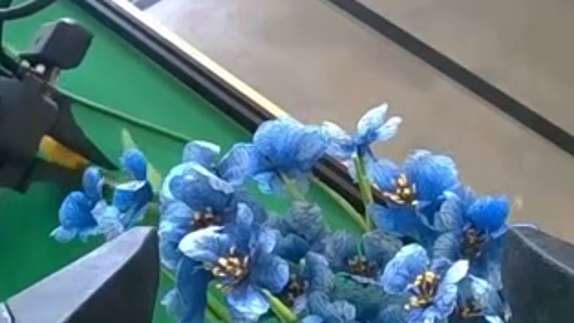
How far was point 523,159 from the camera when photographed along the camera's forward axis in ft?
5.417

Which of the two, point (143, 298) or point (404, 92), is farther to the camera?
point (404, 92)

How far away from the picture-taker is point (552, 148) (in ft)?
5.517

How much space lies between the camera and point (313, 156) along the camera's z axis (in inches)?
8.56

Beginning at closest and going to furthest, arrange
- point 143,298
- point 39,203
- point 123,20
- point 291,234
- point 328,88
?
point 143,298 → point 291,234 → point 39,203 → point 123,20 → point 328,88

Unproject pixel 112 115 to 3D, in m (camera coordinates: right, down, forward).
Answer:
(-0.162, -0.043, 0.554)

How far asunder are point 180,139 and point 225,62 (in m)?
1.236

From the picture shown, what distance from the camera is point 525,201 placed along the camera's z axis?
1571 millimetres

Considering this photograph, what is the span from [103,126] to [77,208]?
0.319 metres

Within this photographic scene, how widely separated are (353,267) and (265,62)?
62.94 inches

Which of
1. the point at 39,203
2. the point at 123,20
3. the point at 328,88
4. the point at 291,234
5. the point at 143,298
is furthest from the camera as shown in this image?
the point at 328,88

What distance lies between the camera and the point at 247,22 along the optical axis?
185.8 centimetres

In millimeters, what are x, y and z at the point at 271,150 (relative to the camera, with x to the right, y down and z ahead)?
(-5, -4, 210)

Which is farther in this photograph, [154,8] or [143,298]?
[154,8]

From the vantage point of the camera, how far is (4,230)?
1.566ft

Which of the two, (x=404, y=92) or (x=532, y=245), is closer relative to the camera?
(x=532, y=245)

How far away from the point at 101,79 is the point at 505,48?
161.1cm

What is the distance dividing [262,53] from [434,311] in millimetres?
1678

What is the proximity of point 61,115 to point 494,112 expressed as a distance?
1.505 m

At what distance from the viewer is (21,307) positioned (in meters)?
0.073

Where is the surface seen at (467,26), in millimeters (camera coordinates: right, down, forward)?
(591, -444, 1946)

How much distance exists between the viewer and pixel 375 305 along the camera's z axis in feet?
0.609

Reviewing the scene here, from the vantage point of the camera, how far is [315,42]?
1.837 meters
